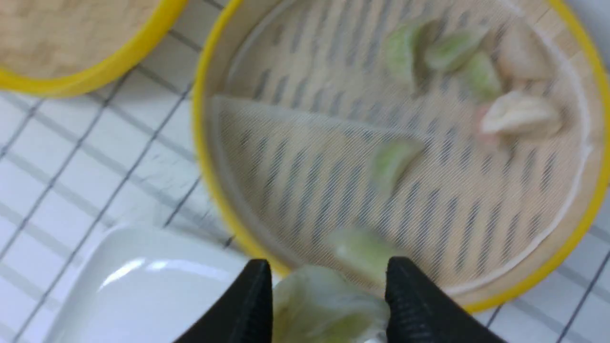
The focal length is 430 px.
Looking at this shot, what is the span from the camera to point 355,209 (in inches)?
11.74

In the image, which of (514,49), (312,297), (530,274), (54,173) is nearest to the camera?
(312,297)

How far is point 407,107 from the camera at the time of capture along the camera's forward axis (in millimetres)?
305

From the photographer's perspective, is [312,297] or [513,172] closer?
[312,297]

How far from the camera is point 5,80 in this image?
33.4cm

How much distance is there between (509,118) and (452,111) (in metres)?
0.04

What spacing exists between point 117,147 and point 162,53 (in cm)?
8.5

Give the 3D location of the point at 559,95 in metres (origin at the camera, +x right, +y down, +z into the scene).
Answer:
(0.162, -0.055, 0.286)

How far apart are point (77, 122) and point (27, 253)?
0.11 meters

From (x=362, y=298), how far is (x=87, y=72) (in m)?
0.26

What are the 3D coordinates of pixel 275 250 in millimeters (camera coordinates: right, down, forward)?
(-26, 47, 287)

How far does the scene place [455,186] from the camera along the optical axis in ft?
0.98

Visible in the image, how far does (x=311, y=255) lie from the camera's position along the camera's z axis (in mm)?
296

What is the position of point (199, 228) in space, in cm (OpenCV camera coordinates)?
(-8.8, 3.8, 33.1)

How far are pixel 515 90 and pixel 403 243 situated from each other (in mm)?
125

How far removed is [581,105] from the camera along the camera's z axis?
0.906 ft

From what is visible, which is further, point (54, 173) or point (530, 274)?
point (54, 173)

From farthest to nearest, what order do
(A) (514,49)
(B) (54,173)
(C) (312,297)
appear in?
(B) (54,173) > (A) (514,49) > (C) (312,297)

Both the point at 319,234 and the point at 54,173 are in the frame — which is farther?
the point at 54,173

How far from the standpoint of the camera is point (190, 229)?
1.088ft

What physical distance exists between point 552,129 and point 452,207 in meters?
0.08

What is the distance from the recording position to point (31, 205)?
0.34 metres

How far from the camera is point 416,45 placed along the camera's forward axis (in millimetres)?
294
